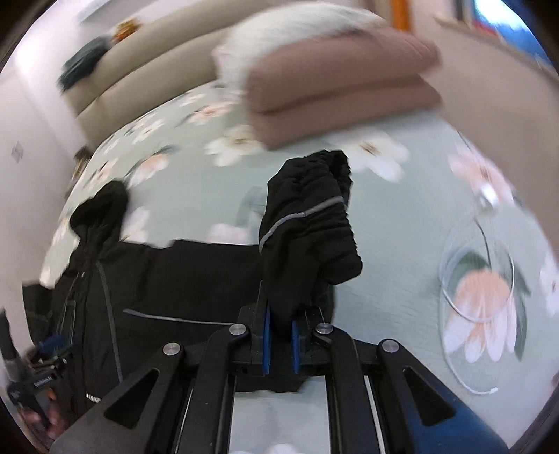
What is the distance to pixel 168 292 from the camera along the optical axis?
0.29 meters

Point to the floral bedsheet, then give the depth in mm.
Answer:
(402,217), 327 mm

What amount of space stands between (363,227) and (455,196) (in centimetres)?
22.8

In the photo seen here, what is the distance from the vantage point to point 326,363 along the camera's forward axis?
0.07 m

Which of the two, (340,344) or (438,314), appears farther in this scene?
(438,314)

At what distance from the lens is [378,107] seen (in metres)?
0.44

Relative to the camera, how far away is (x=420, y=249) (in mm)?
286

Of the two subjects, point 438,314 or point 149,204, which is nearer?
point 438,314

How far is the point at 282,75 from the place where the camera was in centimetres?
35.6

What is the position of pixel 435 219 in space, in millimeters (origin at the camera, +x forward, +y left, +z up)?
(308, -277, 23)

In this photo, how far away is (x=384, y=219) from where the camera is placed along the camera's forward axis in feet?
1.09

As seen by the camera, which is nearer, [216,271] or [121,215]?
[216,271]

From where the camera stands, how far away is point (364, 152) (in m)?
0.44

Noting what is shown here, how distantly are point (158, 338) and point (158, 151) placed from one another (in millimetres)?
686

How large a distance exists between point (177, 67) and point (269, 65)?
1064 millimetres

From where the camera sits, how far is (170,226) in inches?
16.88

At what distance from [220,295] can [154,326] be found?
0.422ft

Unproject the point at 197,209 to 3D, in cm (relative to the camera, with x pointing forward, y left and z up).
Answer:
(44.0, 17.7, 5.1)
